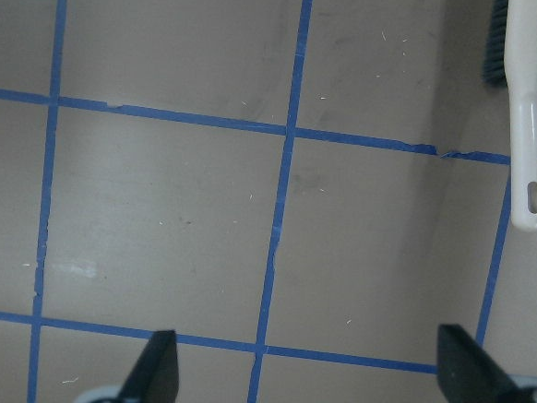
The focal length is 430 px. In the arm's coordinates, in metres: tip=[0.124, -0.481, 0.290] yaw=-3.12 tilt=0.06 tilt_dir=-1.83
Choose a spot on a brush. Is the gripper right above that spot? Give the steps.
Brush: at (529, 72)
Where the gripper would land: (282, 223)
Error right in the picture ≈ 0.223 m
Error up in the picture ≈ 0.142 m
Picture right, in the arm's axes = (cos(yaw), sin(yaw)) = (cos(-3.12), sin(-3.12)) = (-1.000, -0.022)
Picture up, in the arm's axes = (-sin(yaw), cos(yaw)) = (0.022, -1.000)
Move = error right × picture right + error up × picture up = 0.223 × (-1.000, -0.022) + 0.142 × (0.022, -1.000) = (-0.220, -0.147) m
New position = tip + move = (0.124, -0.481) + (-0.220, -0.147) = (-0.096, -0.628) m
Distance to move = √((-0.220)² + (-0.147)²) = 0.265 m
Lined up (within 0.02 m)? 0.265 ≥ 0.02, so no
